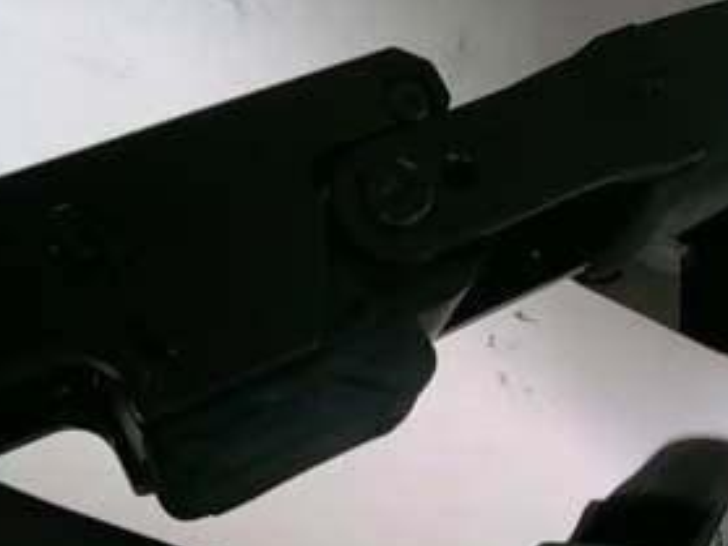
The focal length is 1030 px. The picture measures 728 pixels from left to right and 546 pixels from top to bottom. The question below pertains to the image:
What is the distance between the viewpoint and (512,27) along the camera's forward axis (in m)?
0.160

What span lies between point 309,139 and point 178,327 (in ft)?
0.064

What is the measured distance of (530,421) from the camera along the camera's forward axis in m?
0.289

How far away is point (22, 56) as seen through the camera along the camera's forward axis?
221 mm

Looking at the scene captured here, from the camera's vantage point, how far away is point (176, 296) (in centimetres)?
8.1

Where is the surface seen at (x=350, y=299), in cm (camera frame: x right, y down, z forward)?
(-0.1, 0.2, 8.4)

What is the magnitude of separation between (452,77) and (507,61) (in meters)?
0.012

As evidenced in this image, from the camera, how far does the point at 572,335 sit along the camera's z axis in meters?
0.236

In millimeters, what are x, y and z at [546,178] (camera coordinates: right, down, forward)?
(16, -8, 90)

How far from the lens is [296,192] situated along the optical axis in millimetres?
86

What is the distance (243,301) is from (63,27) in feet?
0.466

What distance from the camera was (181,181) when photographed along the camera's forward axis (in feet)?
0.275

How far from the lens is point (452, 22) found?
0.538 ft

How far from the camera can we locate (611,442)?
11.04 inches

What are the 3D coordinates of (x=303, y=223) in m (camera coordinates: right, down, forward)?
(-0.005, -0.004, 0.085)

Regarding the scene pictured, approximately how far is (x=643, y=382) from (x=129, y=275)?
18.6 cm
